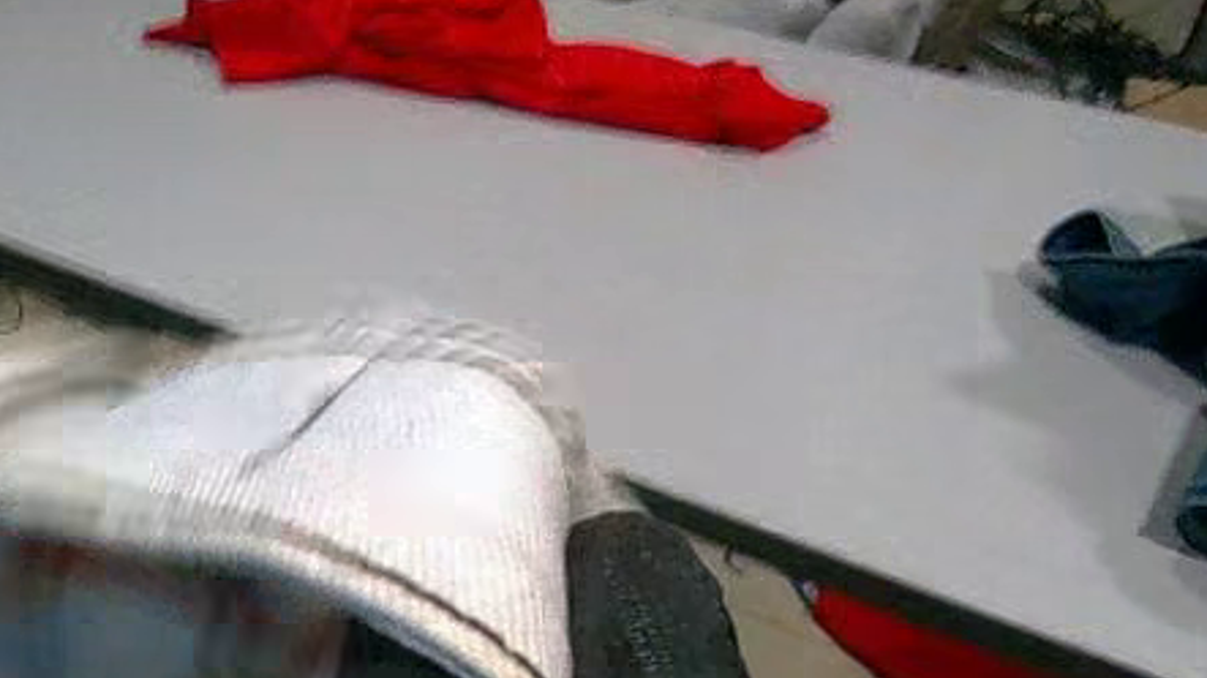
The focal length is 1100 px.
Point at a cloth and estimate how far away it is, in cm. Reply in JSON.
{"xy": [420, 31], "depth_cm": 70.8}
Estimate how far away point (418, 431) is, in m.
0.083
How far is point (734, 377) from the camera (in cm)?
42.7
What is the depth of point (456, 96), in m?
0.684
